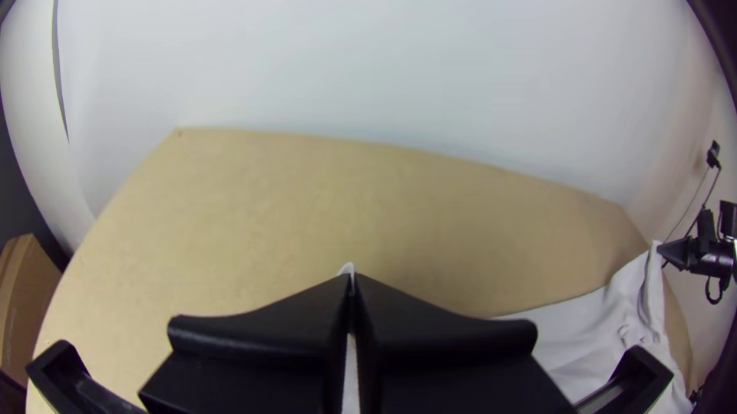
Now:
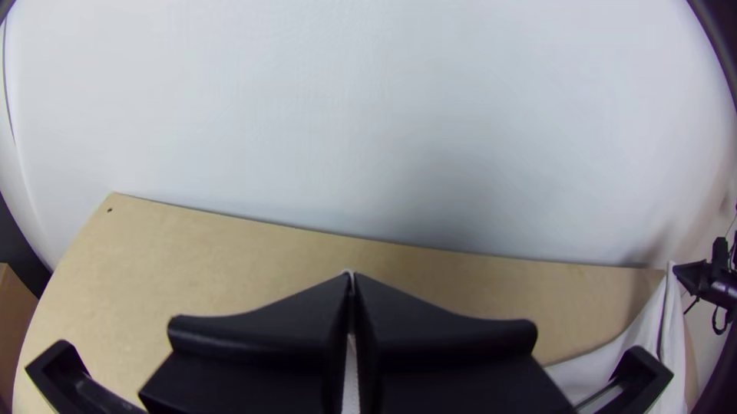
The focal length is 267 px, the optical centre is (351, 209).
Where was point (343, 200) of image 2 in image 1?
[327, 117]
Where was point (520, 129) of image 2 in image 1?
[419, 71]
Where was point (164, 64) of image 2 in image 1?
[233, 46]
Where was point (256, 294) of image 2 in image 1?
[282, 153]
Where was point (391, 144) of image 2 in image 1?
[349, 84]
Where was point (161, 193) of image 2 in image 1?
[217, 122]
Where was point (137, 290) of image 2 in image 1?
[211, 158]
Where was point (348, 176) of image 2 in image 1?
[329, 102]
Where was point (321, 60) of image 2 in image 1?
[314, 46]
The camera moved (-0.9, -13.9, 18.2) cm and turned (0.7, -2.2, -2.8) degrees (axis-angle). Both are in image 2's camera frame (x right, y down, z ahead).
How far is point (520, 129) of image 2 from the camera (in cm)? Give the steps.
Match in image 1: (419, 71)
Lens distortion: too large to triangulate
Estimated depth ≈ 18.2 cm
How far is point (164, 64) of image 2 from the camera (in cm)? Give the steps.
Match in image 1: (233, 46)
Lens distortion: too large to triangulate
Estimated depth ≈ 14.4 cm
